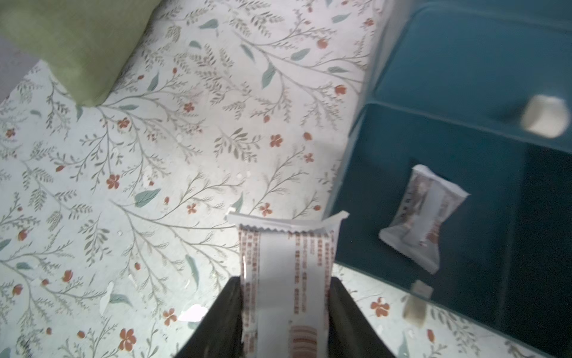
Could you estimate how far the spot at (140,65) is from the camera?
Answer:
Roughly 295mm.
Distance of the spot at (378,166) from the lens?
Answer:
Roughly 232mm.
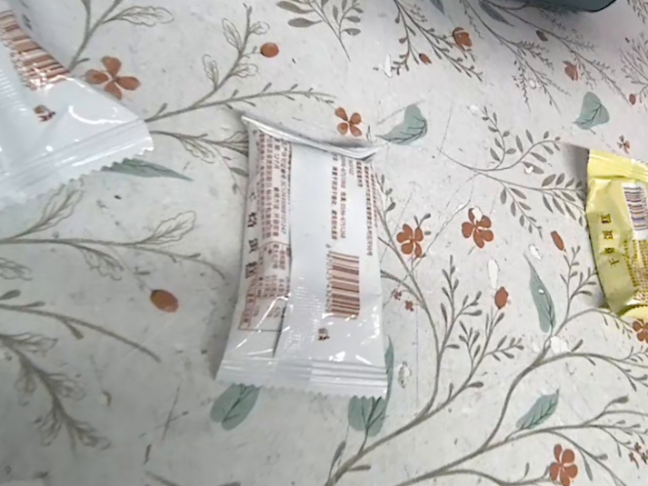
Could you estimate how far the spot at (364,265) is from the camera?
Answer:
Roughly 202mm.
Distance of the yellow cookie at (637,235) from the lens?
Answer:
Roughly 270mm.
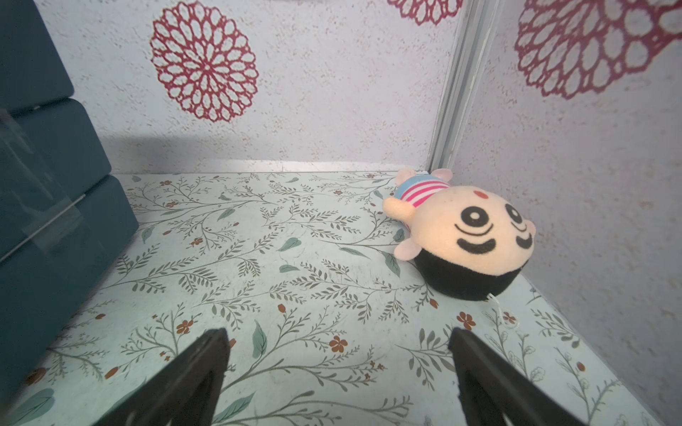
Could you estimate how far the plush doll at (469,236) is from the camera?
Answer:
Roughly 214mm.
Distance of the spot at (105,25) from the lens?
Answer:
Roughly 374mm.
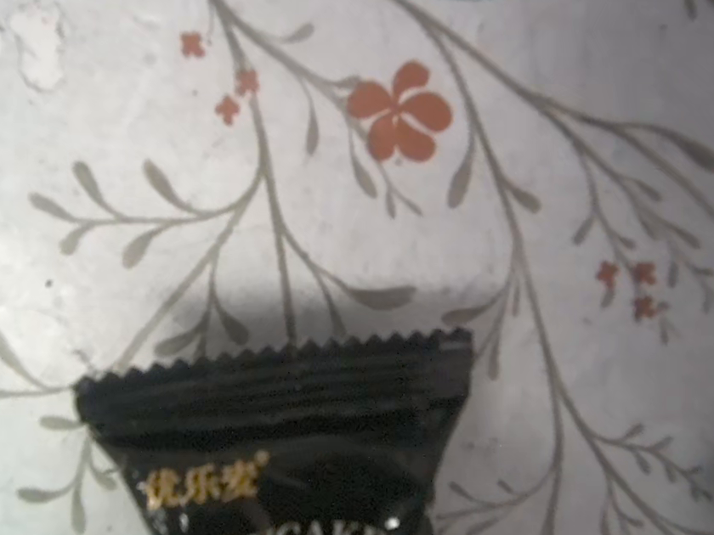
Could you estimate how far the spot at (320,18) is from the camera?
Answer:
Roughly 89mm.
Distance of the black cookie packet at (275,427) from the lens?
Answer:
Roughly 84mm.
